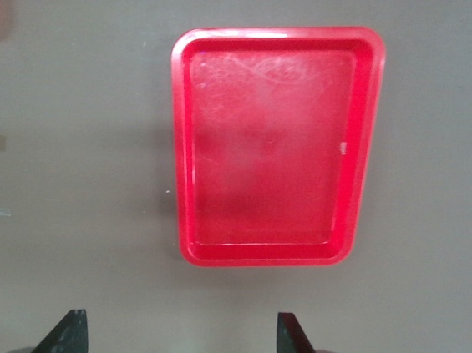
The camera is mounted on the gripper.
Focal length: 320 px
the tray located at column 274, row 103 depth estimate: 44.0cm
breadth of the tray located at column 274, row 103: 26.1cm
